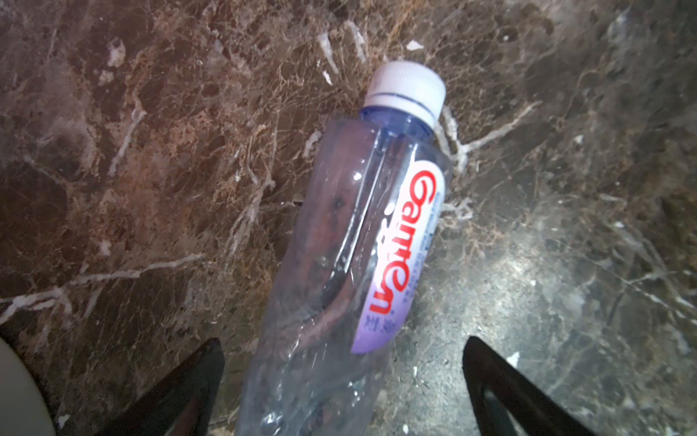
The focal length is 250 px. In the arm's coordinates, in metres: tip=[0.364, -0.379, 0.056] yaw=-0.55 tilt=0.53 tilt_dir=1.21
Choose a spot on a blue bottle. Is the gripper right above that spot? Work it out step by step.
Blue bottle: at (345, 283)
Spot straight below the gripper: (339, 352)
Error right in the picture ≈ 0.003 m
Error up in the picture ≈ 0.028 m
Picture right, in the arm's axes = (cos(yaw), sin(yaw)) = (cos(-0.55), sin(-0.55)) = (0.853, -0.523)
Picture up, in the arm's axes = (-sin(yaw), cos(yaw)) = (0.523, 0.853)
Move = error right × picture right + error up × picture up = 0.003 × (0.853, -0.523) + 0.028 × (0.523, 0.853) = (0.017, 0.022) m
Target = tip + move = (0.364, -0.379) + (0.017, 0.022) = (0.381, -0.357) m
Length of the move = √(0.017² + 0.022²) = 0.028 m
Lined up (within 0.02 m)? 0.028 ≥ 0.02, so no
